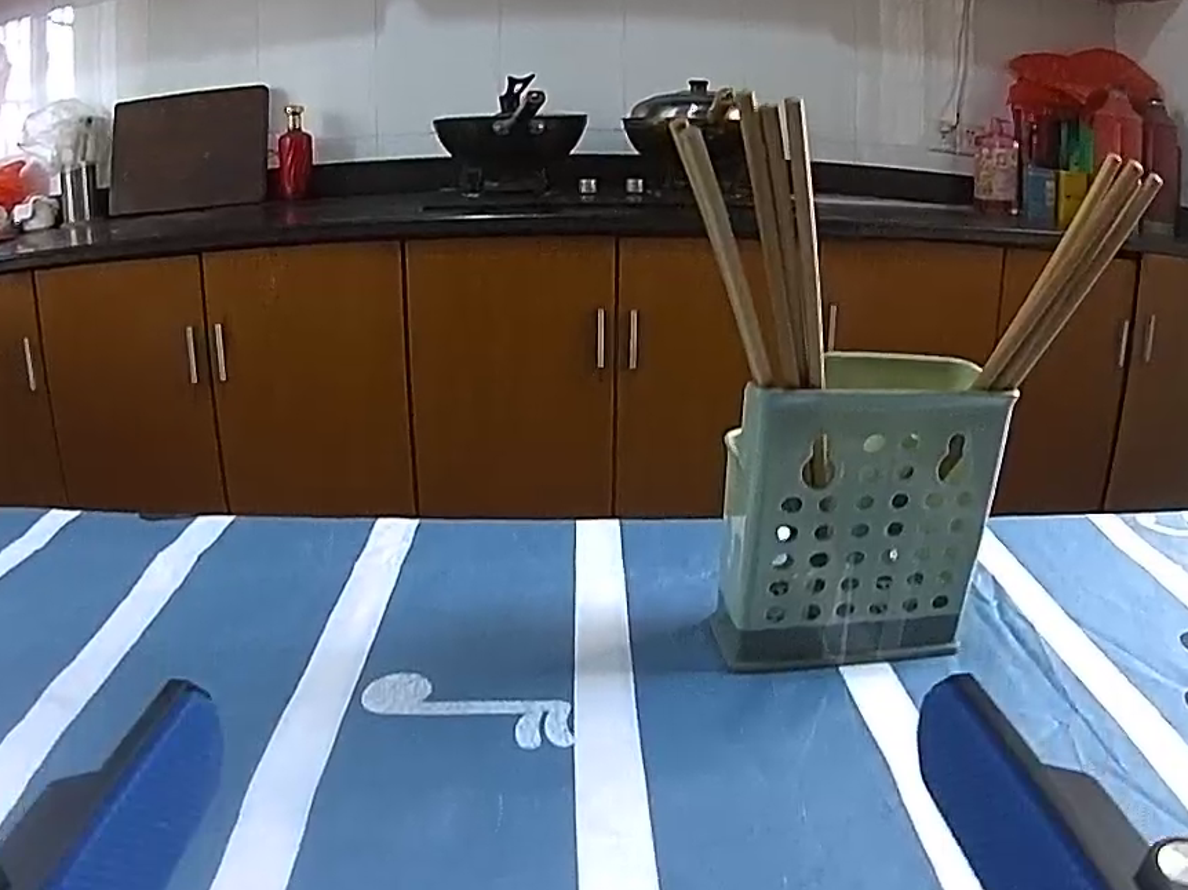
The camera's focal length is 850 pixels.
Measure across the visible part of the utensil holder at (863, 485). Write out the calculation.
Physical span ≈ 15.7 cm
Edges: (853, 662), (876, 354)
Span in the image = sqrt((876 - 853)^2 + (662 - 354)^2) = 309 px
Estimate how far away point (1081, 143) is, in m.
1.796
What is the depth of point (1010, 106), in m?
1.917
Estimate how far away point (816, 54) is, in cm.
192.0
